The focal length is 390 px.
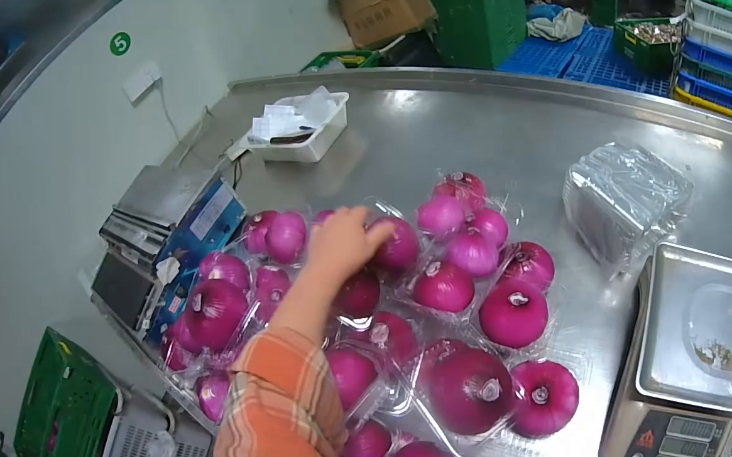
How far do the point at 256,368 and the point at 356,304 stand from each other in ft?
0.717

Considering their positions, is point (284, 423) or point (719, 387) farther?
point (719, 387)

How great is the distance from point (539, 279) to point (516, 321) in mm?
97

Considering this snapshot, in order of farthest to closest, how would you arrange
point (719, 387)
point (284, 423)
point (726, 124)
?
point (726, 124) → point (719, 387) → point (284, 423)

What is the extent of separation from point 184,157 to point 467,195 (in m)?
1.256

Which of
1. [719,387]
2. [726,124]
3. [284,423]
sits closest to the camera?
[284,423]

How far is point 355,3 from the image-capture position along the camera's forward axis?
196.7 cm

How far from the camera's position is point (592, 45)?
2131 millimetres

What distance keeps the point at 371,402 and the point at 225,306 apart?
0.933 feet

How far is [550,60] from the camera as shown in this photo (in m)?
2.153

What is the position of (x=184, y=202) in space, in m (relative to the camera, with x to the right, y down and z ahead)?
(-0.467, -0.073, 0.903)

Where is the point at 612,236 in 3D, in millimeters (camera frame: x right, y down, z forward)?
(382, 6, 515)

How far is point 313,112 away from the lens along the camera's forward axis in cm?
114.4

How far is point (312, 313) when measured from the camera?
1.191 feet

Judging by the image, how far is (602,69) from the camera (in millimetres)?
1948

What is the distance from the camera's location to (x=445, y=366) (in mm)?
450

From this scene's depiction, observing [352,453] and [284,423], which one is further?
[352,453]

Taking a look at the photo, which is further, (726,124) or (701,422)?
(726,124)

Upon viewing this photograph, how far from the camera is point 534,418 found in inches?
16.16

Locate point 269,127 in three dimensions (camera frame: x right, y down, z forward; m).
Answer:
(-0.312, -0.312, 1.158)

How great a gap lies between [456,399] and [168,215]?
0.822m

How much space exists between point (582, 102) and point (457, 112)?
1.109 ft

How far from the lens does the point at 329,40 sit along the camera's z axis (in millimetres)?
2095
